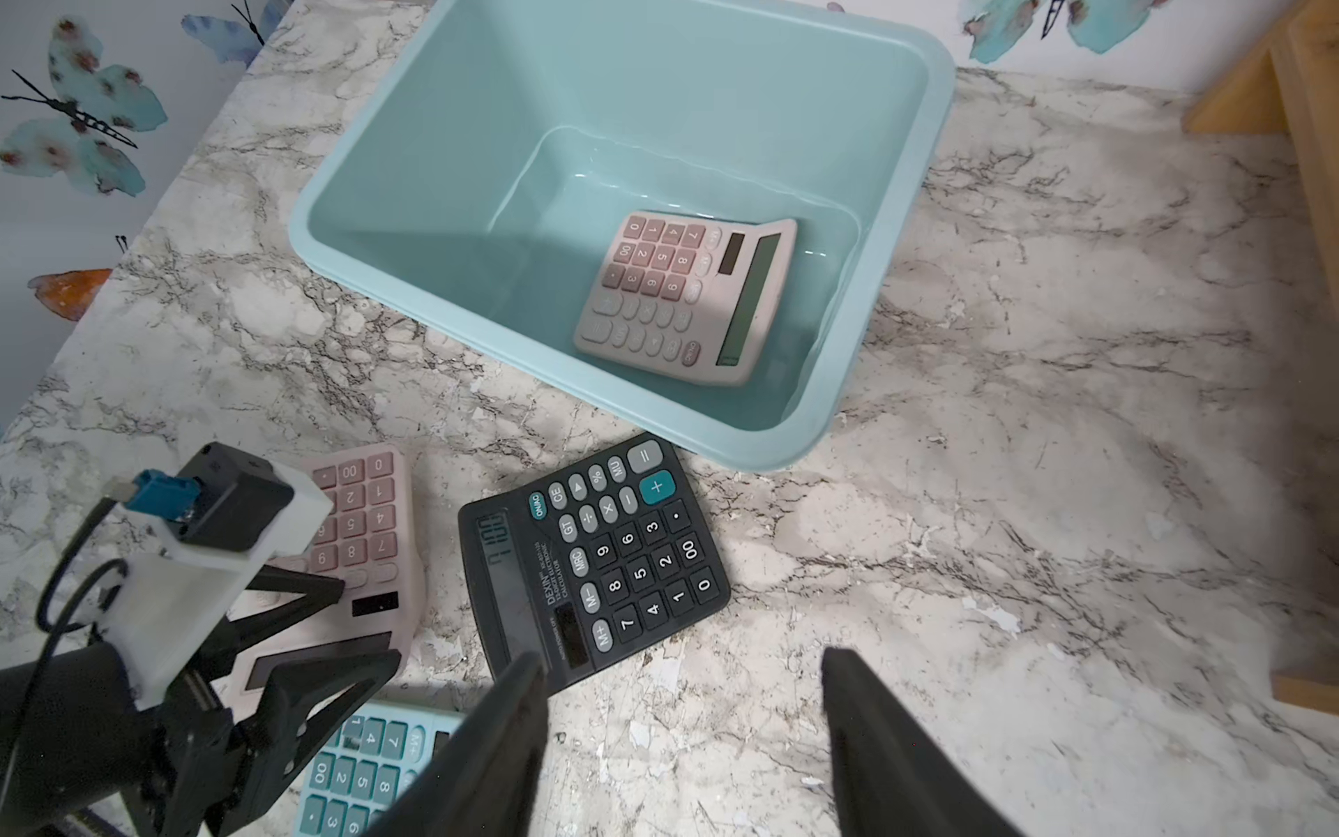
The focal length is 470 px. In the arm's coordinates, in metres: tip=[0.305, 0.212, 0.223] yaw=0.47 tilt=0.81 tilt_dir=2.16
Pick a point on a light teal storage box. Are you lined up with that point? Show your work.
Light teal storage box: at (546, 117)
Going straight down, the gripper lands at: (716, 623)
Error right in the picture ≈ -0.118 m
Error up in the picture ≈ 0.329 m
Picture right, in the arm's axes = (cos(yaw), sin(yaw)) = (cos(0.47), sin(0.47)) = (0.892, 0.453)
Picture up, in the arm's axes = (-sin(yaw), cos(yaw)) = (-0.453, 0.892)
Move = error right · picture right + error up · picture up = -0.118 · (0.892, 0.453) + 0.329 · (-0.453, 0.892) = (-0.254, 0.240) m
Goal = tip + move = (0.305, 0.212) + (-0.254, 0.240) = (0.051, 0.452) m
Distance to move = √((-0.254)² + 0.240²) = 0.349 m
Lined up (within 0.02 m)? 0.349 ≥ 0.02, so no
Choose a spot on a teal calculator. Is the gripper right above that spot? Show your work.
Teal calculator: at (369, 762)
Going straight down, the gripper lands at: (716, 623)
Error right in the picture ≈ -0.206 m
Error up in the picture ≈ -0.074 m
Picture right, in the arm's axes = (cos(yaw), sin(yaw)) = (cos(0.47), sin(0.47)) = (0.892, 0.453)
Picture up, in the arm's axes = (-sin(yaw), cos(yaw)) = (-0.453, 0.892)
Move = error right · picture right + error up · picture up = -0.206 · (0.892, 0.453) + (-0.074) · (-0.453, 0.892) = (-0.150, -0.159) m
Goal = tip + move = (0.305, 0.212) + (-0.150, -0.159) = (0.155, 0.053) m
Distance to move = √((-0.150)² + (-0.159)²) = 0.219 m
Lined up (within 0.02 m)? 0.219 ≥ 0.02, so no
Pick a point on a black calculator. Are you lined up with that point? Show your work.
Black calculator: at (593, 559)
Going straight down, the gripper lands at: (716, 623)
Error right in the picture ≈ -0.075 m
Error up in the picture ≈ 0.035 m
Picture right, in the arm's axes = (cos(yaw), sin(yaw)) = (cos(0.47), sin(0.47)) = (0.892, 0.453)
Picture up, in the arm's axes = (-sin(yaw), cos(yaw)) = (-0.453, 0.892)
Move = error right · picture right + error up · picture up = -0.075 · (0.892, 0.453) + 0.035 · (-0.453, 0.892) = (-0.083, -0.003) m
Goal = tip + move = (0.305, 0.212) + (-0.083, -0.003) = (0.222, 0.209) m
Distance to move = √((-0.083)² + (-0.003)²) = 0.083 m
Lined up (within 0.02 m)? 0.083 ≥ 0.02, so no
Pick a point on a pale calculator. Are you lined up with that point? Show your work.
Pale calculator: at (690, 280)
Going straight down, the gripper lands at: (716, 623)
Error right in the picture ≈ -0.013 m
Error up in the picture ≈ 0.213 m
Picture right, in the arm's axes = (cos(yaw), sin(yaw)) = (cos(0.47), sin(0.47)) = (0.892, 0.453)
Picture up, in the arm's axes = (-sin(yaw), cos(yaw)) = (-0.453, 0.892)
Move = error right · picture right + error up · picture up = -0.013 · (0.892, 0.453) + 0.213 · (-0.453, 0.892) = (-0.108, 0.184) m
Goal = tip + move = (0.305, 0.212) + (-0.108, 0.184) = (0.197, 0.396) m
Distance to move = √((-0.108)² + 0.184²) = 0.213 m
Lined up (within 0.02 m)? 0.213 ≥ 0.02, so no
